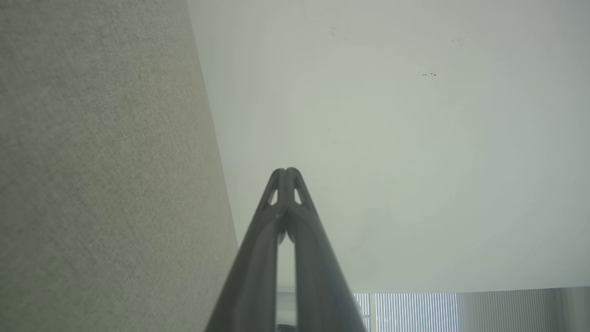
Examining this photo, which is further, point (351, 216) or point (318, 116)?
point (351, 216)

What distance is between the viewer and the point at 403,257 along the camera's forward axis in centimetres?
82.7

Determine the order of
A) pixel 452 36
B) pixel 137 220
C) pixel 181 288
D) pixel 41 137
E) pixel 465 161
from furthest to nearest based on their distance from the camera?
pixel 465 161
pixel 452 36
pixel 181 288
pixel 137 220
pixel 41 137

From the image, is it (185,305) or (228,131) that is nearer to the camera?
(185,305)

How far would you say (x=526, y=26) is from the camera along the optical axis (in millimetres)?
478

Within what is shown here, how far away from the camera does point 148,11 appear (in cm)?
19.9

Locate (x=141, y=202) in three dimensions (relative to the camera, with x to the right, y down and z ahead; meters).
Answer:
(-0.134, 0.038, 0.196)

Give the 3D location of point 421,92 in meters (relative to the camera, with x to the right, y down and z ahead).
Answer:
(0.338, -0.175, 0.579)

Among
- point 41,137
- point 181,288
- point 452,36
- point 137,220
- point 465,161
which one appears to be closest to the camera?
point 41,137

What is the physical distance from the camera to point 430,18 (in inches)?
19.34

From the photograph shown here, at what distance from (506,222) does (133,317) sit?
103.9 centimetres

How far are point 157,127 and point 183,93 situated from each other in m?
0.069

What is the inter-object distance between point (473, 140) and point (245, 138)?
64.8cm

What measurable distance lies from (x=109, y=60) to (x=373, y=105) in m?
0.574

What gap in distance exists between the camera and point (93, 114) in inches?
5.80

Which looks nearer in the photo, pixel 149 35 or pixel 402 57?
pixel 149 35

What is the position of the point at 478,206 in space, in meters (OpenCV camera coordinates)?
(0.609, 0.155, 0.713)

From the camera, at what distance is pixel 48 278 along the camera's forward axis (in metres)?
0.121

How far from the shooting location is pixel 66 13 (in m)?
0.125

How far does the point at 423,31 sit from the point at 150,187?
62.0cm

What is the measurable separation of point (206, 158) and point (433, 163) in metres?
0.623

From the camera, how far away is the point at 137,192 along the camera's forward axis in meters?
0.192

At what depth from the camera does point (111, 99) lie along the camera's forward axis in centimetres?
16.1
